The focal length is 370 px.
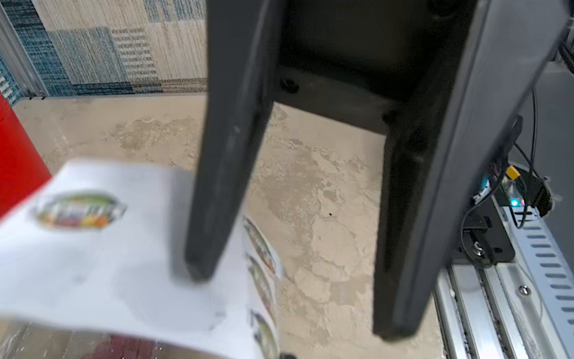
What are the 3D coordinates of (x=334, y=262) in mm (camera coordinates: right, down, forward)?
(49, 81, 398)

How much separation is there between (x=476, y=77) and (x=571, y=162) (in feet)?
1.644

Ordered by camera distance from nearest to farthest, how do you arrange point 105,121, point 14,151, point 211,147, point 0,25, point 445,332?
point 211,147
point 445,332
point 14,151
point 105,121
point 0,25

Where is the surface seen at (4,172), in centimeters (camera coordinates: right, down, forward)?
(-32.2, -0.8, 41.8)

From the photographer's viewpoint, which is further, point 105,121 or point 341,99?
point 105,121

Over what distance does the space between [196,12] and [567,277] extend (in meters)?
0.632

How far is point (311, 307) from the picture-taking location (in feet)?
1.193

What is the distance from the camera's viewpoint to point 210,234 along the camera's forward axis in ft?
0.260

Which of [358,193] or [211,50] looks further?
[358,193]

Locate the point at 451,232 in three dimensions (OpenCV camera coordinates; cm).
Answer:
(3.4, 1.0, 7.8)

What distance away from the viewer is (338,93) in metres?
0.131

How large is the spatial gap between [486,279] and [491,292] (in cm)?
1.5

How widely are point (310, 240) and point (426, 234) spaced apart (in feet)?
1.143

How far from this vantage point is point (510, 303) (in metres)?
0.351

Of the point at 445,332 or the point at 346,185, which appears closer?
the point at 445,332

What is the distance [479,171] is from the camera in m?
0.080

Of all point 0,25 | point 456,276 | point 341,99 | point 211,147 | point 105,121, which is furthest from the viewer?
point 0,25

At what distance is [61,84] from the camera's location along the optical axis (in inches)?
30.80

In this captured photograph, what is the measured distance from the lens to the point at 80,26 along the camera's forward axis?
692 millimetres

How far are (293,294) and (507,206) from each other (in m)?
0.260

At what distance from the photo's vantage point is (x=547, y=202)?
428 millimetres

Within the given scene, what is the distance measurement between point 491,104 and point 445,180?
19 mm

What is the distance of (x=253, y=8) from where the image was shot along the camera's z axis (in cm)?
8.5
